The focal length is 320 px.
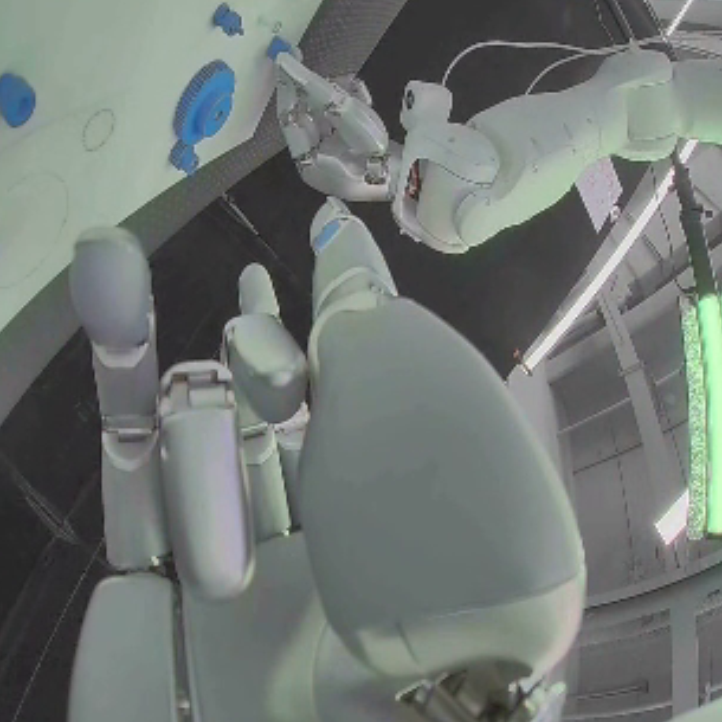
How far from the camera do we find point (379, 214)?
1050mm

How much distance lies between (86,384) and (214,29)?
2.250 feet

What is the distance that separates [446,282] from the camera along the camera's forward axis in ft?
3.746

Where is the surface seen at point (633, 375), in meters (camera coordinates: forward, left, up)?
(2.027, -2.188, -0.122)

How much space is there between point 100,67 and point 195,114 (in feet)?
0.330

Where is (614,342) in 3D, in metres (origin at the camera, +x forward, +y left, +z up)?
(2.240, -2.174, 0.100)

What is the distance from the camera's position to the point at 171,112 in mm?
181

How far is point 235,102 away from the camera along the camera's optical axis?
0.858 ft

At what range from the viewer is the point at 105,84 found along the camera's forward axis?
0.107 metres

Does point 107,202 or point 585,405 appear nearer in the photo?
point 107,202

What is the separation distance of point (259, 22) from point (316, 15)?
0.114 metres

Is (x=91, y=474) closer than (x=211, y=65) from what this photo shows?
No

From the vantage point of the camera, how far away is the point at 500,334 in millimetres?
1223

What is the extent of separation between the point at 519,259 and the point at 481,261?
0.159 metres

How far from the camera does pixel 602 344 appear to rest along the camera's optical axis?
2.744 meters

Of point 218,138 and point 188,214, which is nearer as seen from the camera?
point 218,138

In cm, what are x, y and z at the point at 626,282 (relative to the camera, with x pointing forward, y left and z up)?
(277.3, -293.4, 64.3)

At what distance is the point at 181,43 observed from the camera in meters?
0.139

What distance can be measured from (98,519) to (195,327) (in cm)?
48.0

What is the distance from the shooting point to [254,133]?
14.64 inches

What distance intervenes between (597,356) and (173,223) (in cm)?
367.0

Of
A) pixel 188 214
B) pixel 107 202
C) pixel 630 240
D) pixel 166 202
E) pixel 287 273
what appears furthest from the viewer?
pixel 630 240

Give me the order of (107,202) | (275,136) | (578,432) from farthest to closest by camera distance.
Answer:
(578,432), (275,136), (107,202)
